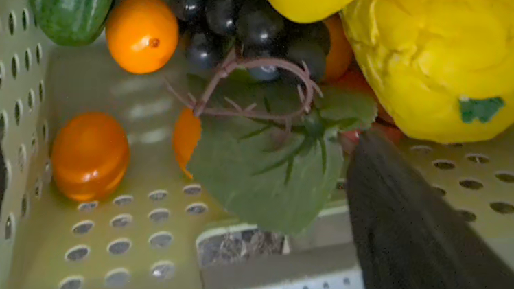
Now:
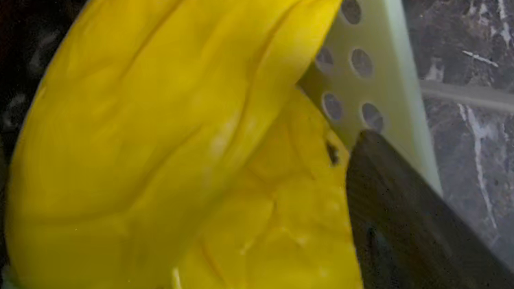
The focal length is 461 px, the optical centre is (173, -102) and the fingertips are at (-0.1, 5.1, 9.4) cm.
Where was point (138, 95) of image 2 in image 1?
out of view
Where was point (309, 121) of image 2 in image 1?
out of view
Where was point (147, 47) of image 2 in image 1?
out of view
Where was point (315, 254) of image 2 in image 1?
[478, 6]
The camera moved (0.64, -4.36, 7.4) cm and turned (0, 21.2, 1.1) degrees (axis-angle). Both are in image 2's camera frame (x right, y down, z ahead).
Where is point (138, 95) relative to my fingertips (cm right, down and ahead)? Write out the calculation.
In image 1: out of view, so can't triangulate
Estimated depth: about 8.8 cm
Right of the camera: about -0.7 cm
Down from the camera: about 3.5 cm
Offset = (right, down, depth) - fingertips = (-0.7, 3.5, 8.8) - (-0.1, 5.1, 9.4) = (-0.6, -1.6, -0.6) cm
Would closing now pinch that exact spot? maybe
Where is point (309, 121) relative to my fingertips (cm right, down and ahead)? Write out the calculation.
In image 1: out of view, so can't triangulate
Estimated depth: about 12.8 cm
Right of the camera: about 3.8 cm
Down from the camera: about 5.8 cm
Offset = (right, down, depth) - fingertips = (3.8, 5.8, 12.8) - (-0.1, 5.1, 9.4) = (3.9, 0.7, 3.4) cm
Would closing now pinch that exact spot? no
